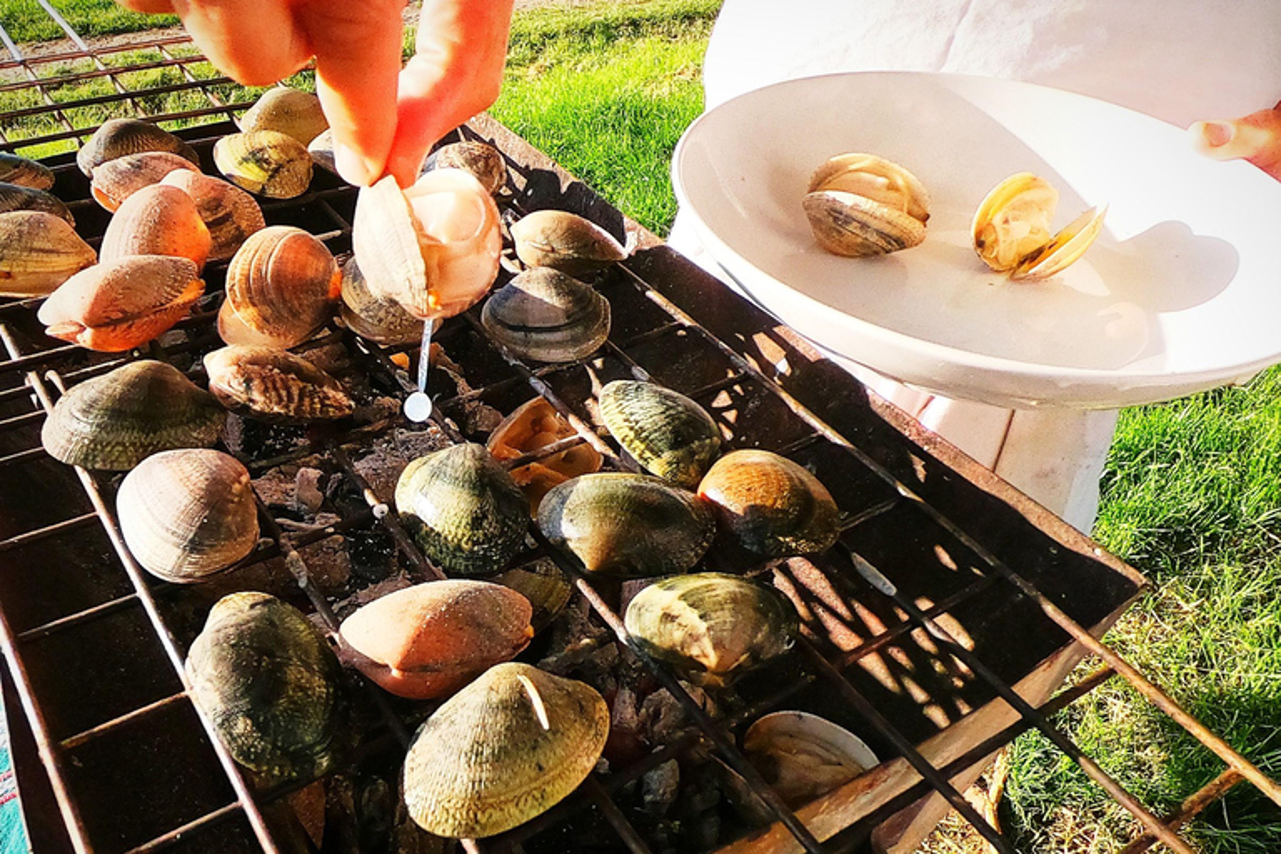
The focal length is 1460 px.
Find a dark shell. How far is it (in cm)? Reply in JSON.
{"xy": [269, 688], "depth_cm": 31.5}
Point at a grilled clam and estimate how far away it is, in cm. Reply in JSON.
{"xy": [502, 751], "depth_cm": 30.4}
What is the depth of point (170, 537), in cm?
34.7
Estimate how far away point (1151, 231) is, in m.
0.381
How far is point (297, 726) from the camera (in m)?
0.313
